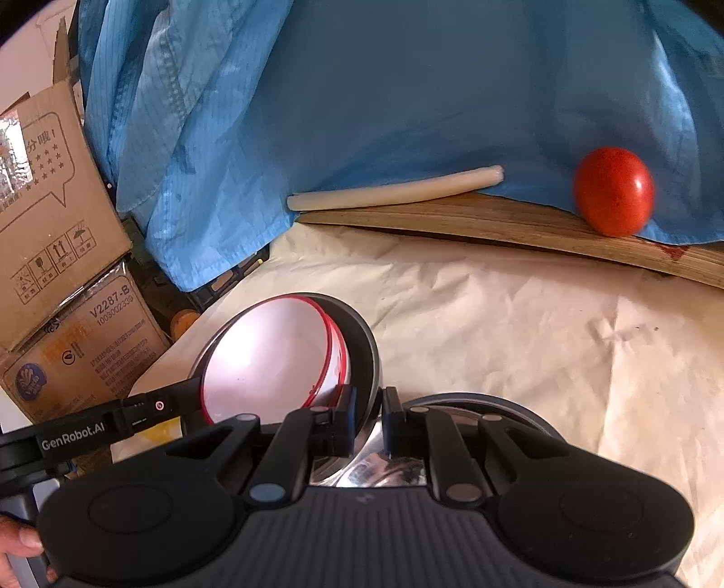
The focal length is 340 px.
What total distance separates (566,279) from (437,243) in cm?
14.1

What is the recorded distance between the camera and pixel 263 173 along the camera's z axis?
1.113ft

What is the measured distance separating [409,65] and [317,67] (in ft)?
0.296

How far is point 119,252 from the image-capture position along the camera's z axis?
24.7cm

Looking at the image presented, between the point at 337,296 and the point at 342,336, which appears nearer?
the point at 342,336

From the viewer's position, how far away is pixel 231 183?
1.057ft

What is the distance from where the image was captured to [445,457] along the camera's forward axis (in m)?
0.068

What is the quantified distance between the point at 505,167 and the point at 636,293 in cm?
17.3

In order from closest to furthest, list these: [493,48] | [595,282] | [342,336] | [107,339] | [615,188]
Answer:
[342,336] < [615,188] < [493,48] < [595,282] < [107,339]

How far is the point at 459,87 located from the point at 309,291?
0.262 m

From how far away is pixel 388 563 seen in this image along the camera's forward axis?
3.8 centimetres

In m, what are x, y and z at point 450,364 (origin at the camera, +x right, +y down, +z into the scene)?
(0.067, 0.041, 0.257)

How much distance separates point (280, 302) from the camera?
0.574 feet

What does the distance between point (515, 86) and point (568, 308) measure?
0.658 ft

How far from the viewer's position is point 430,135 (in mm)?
295

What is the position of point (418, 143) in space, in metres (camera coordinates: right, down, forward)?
(0.054, -0.172, 0.305)

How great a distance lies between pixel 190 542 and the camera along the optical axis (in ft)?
0.124

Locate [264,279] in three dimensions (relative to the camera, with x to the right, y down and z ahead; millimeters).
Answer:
(-119, -38, 378)

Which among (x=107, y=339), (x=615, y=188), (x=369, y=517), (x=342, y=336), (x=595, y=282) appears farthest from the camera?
(x=107, y=339)

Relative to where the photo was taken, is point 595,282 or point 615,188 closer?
point 615,188

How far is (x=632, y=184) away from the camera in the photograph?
0.169 metres

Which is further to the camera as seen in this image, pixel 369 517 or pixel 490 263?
pixel 490 263

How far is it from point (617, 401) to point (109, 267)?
438 millimetres
